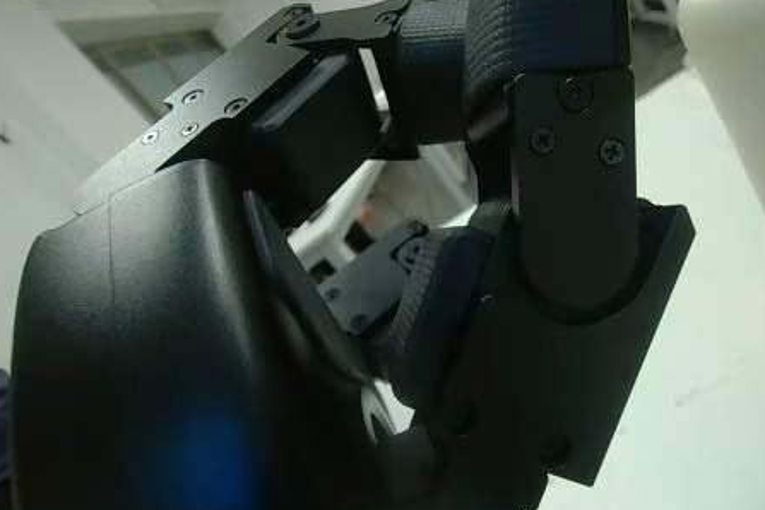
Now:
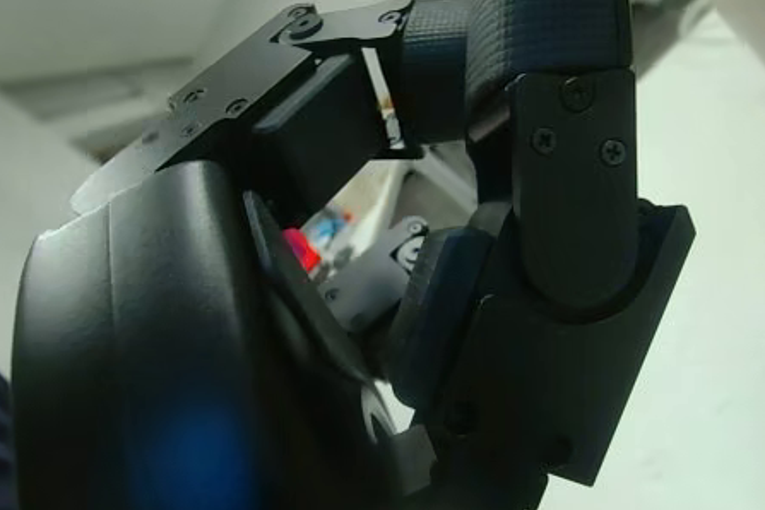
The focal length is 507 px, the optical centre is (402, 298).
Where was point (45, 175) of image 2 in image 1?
[24, 54]
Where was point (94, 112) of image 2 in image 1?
[91, 0]
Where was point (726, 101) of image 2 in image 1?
[707, 146]
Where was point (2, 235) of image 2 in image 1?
out of view
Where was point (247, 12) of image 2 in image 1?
out of view
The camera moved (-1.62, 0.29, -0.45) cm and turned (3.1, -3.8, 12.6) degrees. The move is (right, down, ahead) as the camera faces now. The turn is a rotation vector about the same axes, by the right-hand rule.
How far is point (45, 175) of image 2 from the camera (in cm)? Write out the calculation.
Same point in image 1: (24, 54)
Lens distortion: small
Corrected for the turn = (24, 54) rotated by (-3.1, 3.8, -12.6) degrees = (43, 175)
Shift in x = 43 - 45 = -2 px, too small to triangulate
Depth by eye: about 275.4 cm
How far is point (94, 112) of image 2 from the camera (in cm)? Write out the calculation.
Same point in image 1: (91, 0)
Lens distortion: small
Corrected for the turn = (91, 0) rotated by (-3.1, 3.8, -12.6) degrees = (92, 112)
Shift in x = 92 - 94 = -2 px, too small to triangulate
Depth by eye: about 336.0 cm
